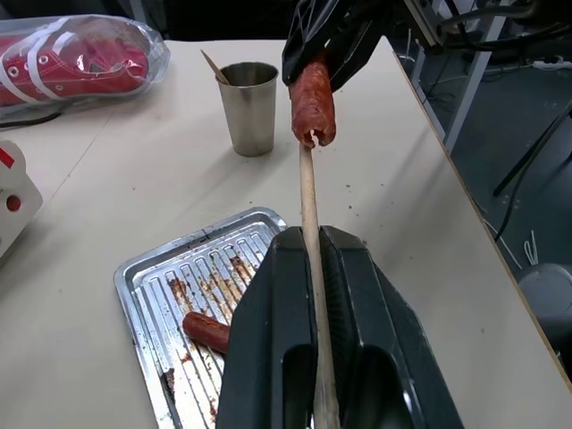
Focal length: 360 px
If pixel size alone were used to judge real size, would that method overestimate or underestimate the cup relative to the sausage?
Underestimate
Sorting the cup and the sausage by pixel row counted from the top, largest first, which ends up first in the list: the cup or the sausage?
The sausage
